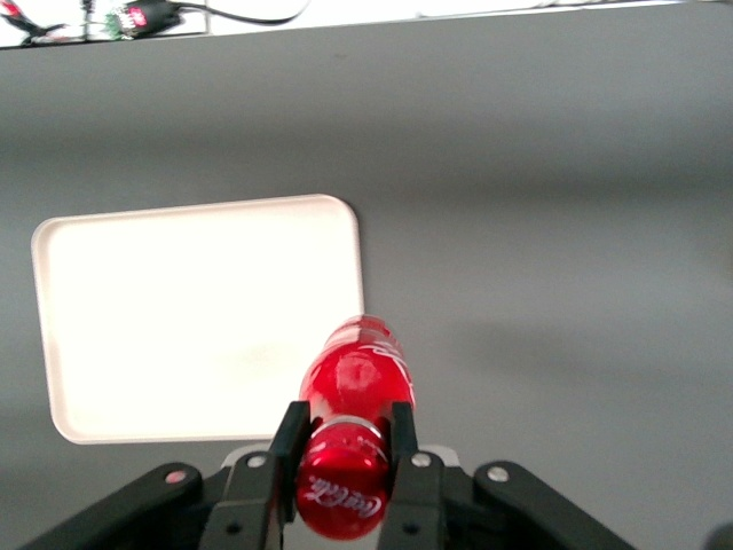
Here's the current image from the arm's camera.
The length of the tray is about 368 millimetres.
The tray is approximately 259 millimetres in width.
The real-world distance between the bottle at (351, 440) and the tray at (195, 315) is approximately 414 millimetres.
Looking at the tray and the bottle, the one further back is the tray.
